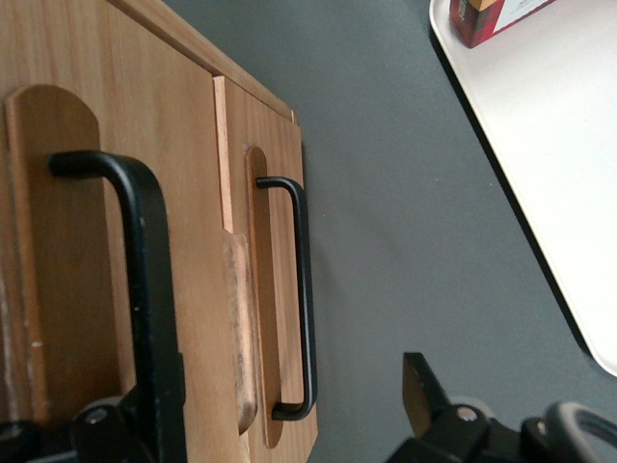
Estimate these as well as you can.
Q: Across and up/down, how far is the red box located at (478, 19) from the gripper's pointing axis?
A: In the gripper frame, pointing the fingers straight at the red box located at (478, 19) calls for a shift of 5.2 inches to the right and 7.7 inches up.
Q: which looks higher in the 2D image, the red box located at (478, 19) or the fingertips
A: In the 2D image, the red box located at (478, 19) appears higher than the fingertips.
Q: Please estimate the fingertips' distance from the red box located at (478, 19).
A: From the fingertips, the distance to the red box located at (478, 19) comes to 11.0 inches.
